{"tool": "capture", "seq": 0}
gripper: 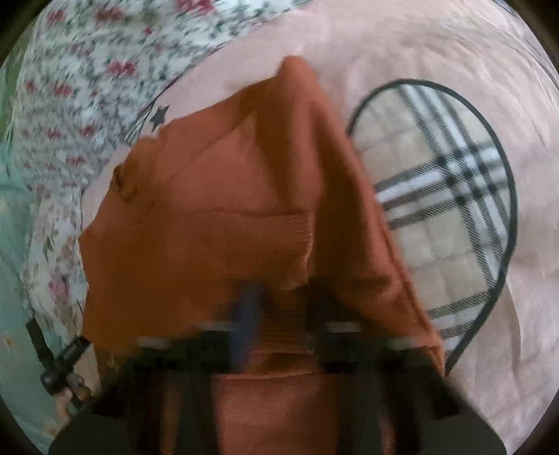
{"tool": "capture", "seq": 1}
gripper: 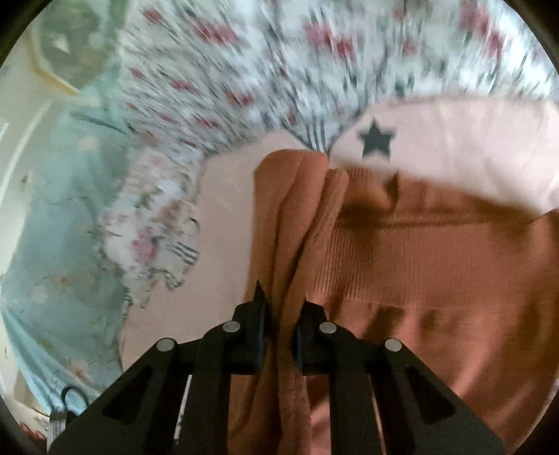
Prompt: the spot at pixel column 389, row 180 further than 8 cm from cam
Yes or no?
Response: yes

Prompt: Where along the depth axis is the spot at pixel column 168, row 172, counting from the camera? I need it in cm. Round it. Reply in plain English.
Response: 46 cm, roughly.

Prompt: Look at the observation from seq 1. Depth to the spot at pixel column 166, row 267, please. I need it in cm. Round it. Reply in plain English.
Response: It's roughly 50 cm from the lens.

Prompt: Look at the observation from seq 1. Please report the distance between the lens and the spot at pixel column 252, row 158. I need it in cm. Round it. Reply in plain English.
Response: Close to 35 cm.

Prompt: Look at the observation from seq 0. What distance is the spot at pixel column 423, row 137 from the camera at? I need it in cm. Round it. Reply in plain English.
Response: The camera is 10 cm from the spot at pixel column 423, row 137.

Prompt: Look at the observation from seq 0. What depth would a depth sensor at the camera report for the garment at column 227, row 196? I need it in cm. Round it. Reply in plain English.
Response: Roughly 15 cm from the viewpoint.

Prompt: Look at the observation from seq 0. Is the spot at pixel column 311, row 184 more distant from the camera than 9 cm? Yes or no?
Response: yes

